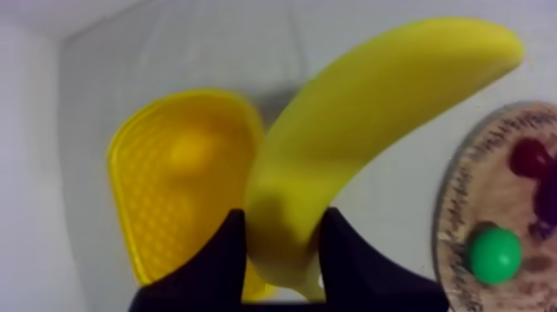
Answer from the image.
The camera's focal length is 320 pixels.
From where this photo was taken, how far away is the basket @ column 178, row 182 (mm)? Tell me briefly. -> The basket @ column 178, row 182 lies at roughly 432 millimetres from the camera.
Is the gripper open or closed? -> Partly closed, around a banana.
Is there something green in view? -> Yes, there is a small, shiny green object at the lower right.
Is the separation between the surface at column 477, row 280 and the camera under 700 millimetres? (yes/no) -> Yes
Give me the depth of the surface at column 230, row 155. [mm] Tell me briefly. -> From the lens, the surface at column 230, row 155 is about 416 millimetres away.
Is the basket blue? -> No, the basket is yellow.
